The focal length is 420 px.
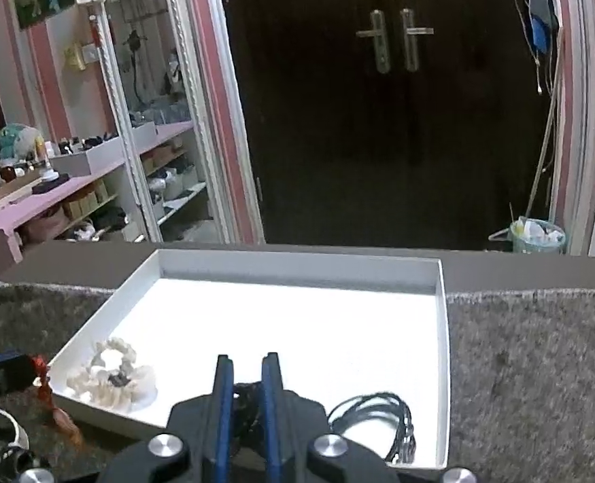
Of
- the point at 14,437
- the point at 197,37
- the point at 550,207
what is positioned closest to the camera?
the point at 14,437

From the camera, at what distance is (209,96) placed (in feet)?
5.302

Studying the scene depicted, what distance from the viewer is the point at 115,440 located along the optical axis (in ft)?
0.920

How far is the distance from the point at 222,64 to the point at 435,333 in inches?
65.59

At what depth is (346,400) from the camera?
0.966 feet

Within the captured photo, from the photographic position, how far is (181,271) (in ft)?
1.620

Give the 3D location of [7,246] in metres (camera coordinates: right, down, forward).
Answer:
(-0.945, 0.007, 1.132)

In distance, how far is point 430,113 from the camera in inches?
67.29

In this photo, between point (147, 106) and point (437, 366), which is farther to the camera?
point (147, 106)

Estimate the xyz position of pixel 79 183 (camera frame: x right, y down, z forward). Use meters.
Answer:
(-0.838, -0.233, 1.453)

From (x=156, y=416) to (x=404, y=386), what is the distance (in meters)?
0.202

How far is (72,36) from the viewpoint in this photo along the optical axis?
1.542 m

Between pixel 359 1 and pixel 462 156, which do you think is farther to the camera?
pixel 462 156

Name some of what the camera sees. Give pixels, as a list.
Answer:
- pendant [62, 424]

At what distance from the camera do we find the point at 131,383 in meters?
0.319

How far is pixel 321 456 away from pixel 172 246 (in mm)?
540

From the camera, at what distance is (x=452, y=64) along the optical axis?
5.204 feet

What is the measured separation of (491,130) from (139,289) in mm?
1693
